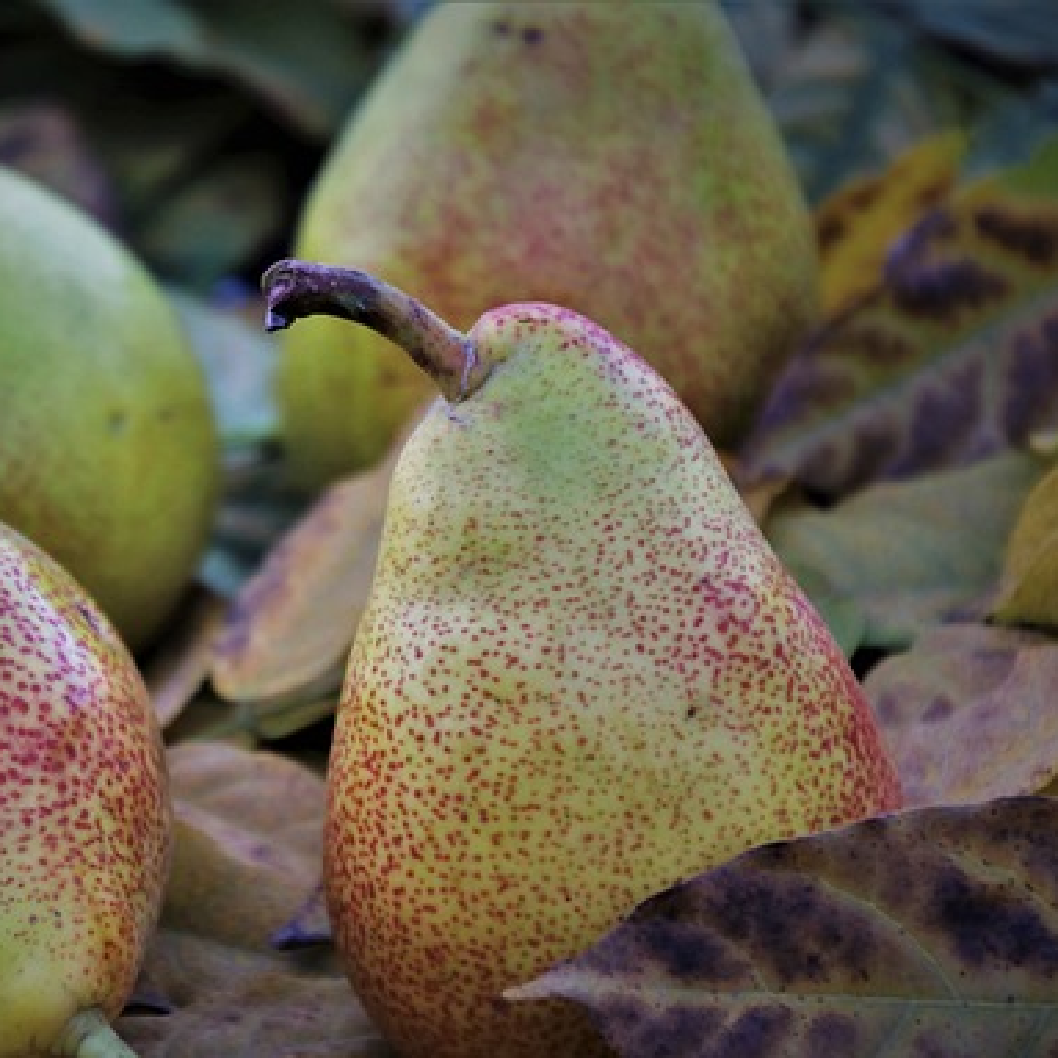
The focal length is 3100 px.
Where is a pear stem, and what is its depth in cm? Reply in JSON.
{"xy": [377, 316], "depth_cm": 33.5}
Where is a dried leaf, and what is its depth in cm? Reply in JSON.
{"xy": [907, 548], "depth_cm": 43.6}
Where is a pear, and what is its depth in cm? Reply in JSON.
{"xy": [556, 694], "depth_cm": 32.8}
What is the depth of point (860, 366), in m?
0.463
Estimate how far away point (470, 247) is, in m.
0.464
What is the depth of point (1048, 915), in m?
0.322
